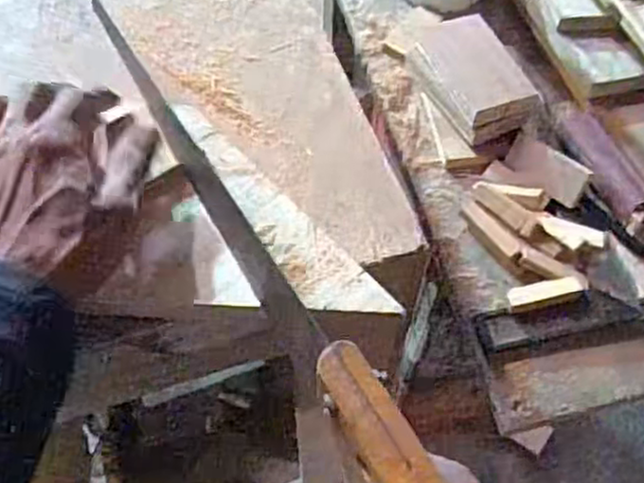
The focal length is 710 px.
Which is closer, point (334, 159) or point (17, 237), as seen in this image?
point (17, 237)

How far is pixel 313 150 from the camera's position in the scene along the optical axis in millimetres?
444

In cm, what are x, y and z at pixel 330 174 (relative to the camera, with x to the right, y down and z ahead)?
(0.5, -4.1, 43.5)

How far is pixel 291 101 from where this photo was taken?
465 millimetres

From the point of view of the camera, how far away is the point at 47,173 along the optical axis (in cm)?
33.6

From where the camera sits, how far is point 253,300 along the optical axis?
363 millimetres

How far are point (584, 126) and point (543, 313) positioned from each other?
0.492 feet

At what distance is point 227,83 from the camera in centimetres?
47.3

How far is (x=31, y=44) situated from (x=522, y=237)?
360 mm

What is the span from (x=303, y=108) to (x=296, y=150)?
36 mm

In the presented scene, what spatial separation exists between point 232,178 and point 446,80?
0.21 meters

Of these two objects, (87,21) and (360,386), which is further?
(87,21)

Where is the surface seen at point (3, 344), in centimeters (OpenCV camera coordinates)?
(-13.1, 4.2, 29.7)

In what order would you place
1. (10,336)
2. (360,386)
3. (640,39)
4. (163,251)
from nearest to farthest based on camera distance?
(360,386) < (10,336) < (163,251) < (640,39)

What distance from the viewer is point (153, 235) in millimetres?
383

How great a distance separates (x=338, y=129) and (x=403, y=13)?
21.0 centimetres

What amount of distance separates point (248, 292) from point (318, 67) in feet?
0.62

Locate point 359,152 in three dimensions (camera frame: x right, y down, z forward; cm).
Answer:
(2.4, -5.5, 44.4)

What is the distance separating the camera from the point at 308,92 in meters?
0.47

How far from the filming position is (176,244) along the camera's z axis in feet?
1.26

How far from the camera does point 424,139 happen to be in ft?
1.79

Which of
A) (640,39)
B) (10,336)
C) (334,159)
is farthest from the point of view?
(640,39)

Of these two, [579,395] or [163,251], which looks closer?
[163,251]
